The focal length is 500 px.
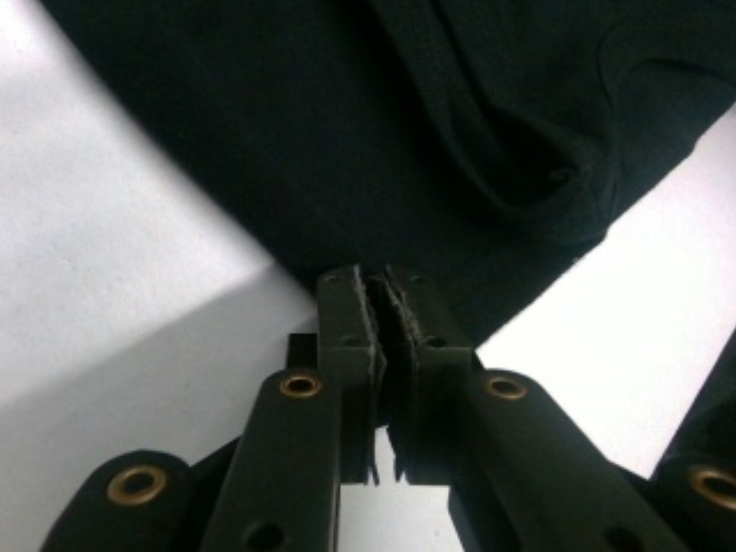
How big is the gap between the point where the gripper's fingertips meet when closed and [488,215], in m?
0.04

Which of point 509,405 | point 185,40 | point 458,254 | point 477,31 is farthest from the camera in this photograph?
point 477,31

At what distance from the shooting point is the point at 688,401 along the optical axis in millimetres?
179

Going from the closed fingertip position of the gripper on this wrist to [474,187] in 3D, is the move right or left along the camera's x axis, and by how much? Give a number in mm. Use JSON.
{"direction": "right", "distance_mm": 24}

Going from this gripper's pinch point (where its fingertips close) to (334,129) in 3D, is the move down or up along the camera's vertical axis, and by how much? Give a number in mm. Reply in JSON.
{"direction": "up", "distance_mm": 38}

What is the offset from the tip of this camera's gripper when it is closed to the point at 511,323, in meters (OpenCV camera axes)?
(0.037, 0.006, 0.022)

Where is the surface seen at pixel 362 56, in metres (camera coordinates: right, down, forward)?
(-0.002, -0.051, 0.116)

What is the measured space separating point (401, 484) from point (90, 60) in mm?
108

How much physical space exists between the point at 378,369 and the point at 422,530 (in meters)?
0.06

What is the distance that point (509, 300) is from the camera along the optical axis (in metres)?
0.12

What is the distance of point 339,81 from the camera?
0.11 meters

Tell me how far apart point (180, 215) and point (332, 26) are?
0.181 ft

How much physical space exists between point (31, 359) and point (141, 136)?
1.85 inches

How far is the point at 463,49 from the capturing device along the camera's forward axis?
0.14 metres

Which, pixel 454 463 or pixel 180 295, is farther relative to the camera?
pixel 180 295

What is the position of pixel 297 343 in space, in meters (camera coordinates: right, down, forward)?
(-0.014, 0.013, 0.095)

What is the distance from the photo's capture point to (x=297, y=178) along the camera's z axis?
0.10m

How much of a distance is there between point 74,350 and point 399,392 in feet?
0.20

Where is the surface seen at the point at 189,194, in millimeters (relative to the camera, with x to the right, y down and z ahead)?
(-37, -17, 100)

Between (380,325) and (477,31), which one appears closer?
(380,325)

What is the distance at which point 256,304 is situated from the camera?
0.352 ft

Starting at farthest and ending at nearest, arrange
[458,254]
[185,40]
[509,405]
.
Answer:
[458,254], [185,40], [509,405]

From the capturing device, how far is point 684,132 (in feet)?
0.66

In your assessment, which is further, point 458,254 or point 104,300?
point 458,254

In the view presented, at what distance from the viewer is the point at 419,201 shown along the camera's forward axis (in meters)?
0.12

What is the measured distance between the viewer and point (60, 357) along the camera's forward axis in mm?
86

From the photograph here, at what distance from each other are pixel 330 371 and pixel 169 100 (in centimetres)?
5.7
